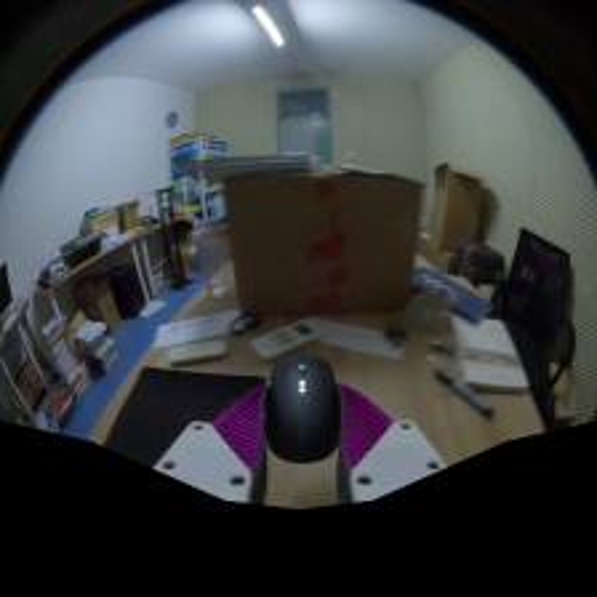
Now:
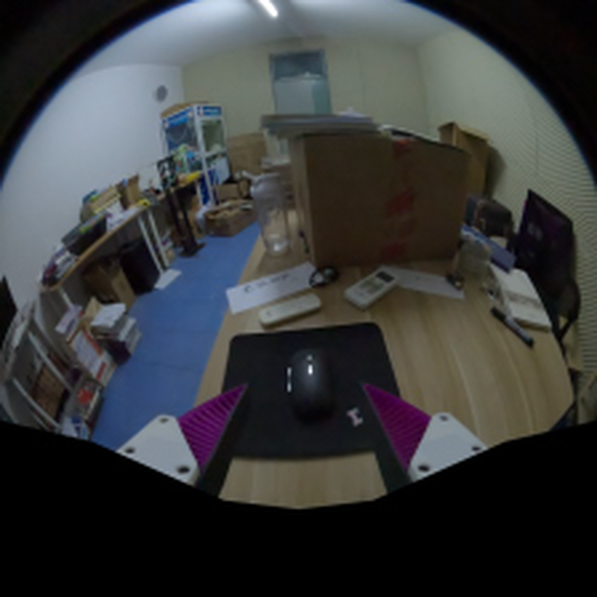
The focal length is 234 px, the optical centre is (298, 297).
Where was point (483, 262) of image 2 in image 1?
[440, 313]
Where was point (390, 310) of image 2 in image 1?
hidden
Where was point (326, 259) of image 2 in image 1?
[251, 307]
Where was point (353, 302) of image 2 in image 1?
[256, 353]
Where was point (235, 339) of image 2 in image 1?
[144, 371]
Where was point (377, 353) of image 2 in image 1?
hidden
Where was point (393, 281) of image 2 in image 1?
[311, 334]
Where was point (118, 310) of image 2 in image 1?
[99, 328]
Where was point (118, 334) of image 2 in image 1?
[96, 351]
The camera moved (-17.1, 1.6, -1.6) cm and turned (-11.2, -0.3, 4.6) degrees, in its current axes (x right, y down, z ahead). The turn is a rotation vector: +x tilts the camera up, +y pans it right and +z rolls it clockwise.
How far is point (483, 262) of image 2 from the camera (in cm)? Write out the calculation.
In image 1: (440, 313)
Lens distortion: too large to triangulate
Depth ≈ 44.4 cm
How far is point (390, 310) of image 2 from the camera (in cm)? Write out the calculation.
In image 1: hidden, so can't triangulate
Depth ≈ 42.3 cm
